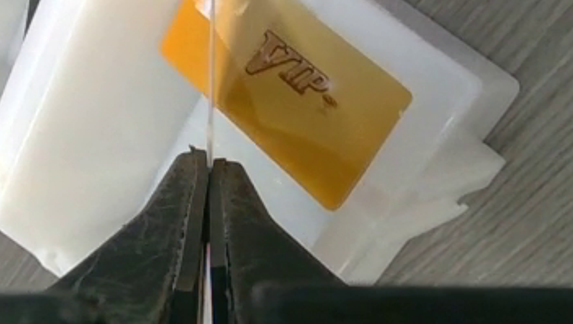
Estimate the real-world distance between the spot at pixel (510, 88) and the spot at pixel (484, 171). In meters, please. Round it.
Estimated: 0.03 meters.
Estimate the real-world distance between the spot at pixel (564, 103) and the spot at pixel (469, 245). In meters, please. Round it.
Estimated: 0.05 meters.
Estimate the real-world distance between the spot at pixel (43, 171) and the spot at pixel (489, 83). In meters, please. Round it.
Estimated: 0.15 meters.
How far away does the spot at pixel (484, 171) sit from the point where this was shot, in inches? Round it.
8 inches, roughly.
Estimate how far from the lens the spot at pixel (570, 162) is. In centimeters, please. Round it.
21 centimeters, roughly.
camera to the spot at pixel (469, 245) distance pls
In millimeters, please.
About 231 millimeters from the camera.
